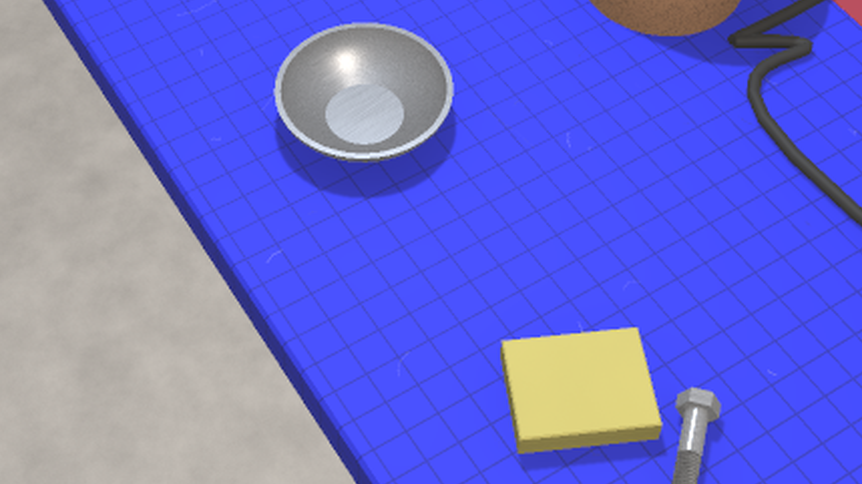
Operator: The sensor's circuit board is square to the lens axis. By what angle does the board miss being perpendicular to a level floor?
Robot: 55°
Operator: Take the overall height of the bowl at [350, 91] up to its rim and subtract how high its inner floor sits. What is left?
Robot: 0.7 in
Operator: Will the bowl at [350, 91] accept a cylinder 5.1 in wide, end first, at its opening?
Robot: No
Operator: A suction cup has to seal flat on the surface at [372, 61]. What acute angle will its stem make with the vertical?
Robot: 35°
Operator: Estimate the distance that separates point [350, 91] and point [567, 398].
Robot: 7.8 in
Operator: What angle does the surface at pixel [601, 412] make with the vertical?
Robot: 90°
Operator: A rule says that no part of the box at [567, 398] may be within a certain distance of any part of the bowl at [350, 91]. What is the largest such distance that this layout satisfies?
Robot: 4.1 in
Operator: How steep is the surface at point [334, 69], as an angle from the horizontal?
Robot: 34°
